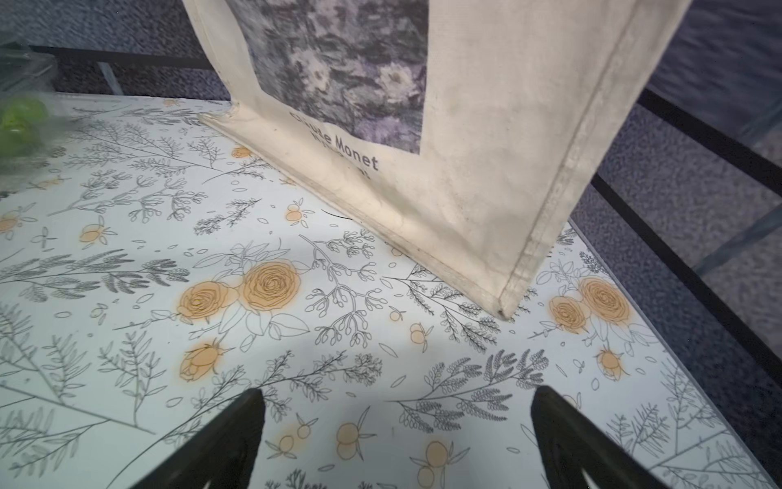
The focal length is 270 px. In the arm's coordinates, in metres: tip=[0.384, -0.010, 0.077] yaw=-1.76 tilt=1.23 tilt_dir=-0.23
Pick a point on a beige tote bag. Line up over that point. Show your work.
Beige tote bag: pixel (444, 127)
Where the gripper would land: (382, 443)
Gap right in the picture ≈ 0.029 m
Gap up in the picture ≈ 0.143 m
Picture right, in the arm's axes = (cos(yaw), sin(yaw)) = (cos(-1.76), sin(-1.76)) = (-0.188, -0.982)
Picture up, in the arm's axes = (-sin(yaw), cos(yaw)) = (0.982, -0.188)
Move = gap right × picture right + gap up × picture up = 0.029 × (-0.188, -0.982) + 0.143 × (0.982, -0.188) = (0.135, -0.055) m
Goal = tip + move = (0.384, -0.010) + (0.135, -0.055) = (0.519, -0.065) m
Length of the move = √(0.135² + (-0.055)²) = 0.146 m
Lined up to begin with (within 0.02 m)? 0.146 ≥ 0.02, so no
